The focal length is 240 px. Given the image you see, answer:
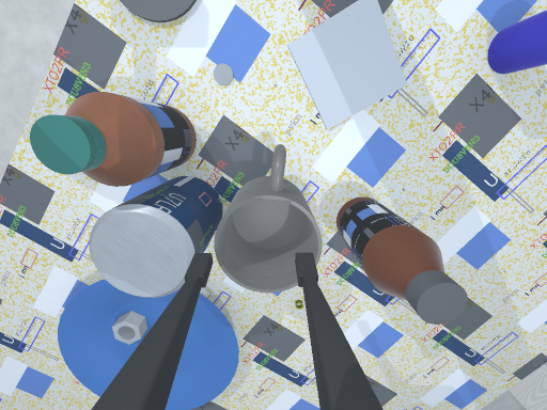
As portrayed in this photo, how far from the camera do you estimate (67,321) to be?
0.29m

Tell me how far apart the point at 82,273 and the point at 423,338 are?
0.45 meters

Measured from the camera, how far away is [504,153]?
257 millimetres

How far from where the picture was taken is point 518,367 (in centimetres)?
34.8

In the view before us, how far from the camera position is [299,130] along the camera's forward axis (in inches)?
9.79

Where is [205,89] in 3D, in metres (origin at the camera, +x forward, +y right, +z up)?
(0.237, -0.066, 0.113)

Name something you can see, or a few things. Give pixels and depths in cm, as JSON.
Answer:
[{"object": "nut", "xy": [126, 332], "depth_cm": 30.9}, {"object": "tile", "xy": [348, 62], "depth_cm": 22.8}, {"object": "mug", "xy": [266, 232], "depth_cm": 27.8}, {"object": "coin", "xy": [223, 74], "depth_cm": 23.1}, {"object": "plate", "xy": [108, 355], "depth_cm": 32.8}, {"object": "can", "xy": [156, 236], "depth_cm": 16.3}]

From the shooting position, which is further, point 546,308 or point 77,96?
point 546,308

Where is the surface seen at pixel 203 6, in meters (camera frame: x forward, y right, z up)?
(0.216, -0.063, 0.177)

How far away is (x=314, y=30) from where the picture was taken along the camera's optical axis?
0.723 feet

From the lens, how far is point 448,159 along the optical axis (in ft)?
0.85

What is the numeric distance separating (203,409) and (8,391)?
286 mm

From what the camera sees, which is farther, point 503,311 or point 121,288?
point 503,311

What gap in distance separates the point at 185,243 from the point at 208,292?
16.5 cm

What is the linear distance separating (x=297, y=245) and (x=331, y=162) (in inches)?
3.77

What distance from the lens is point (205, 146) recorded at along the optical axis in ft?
0.83

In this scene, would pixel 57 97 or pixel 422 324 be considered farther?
pixel 422 324

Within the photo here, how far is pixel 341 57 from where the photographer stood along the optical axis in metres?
0.23
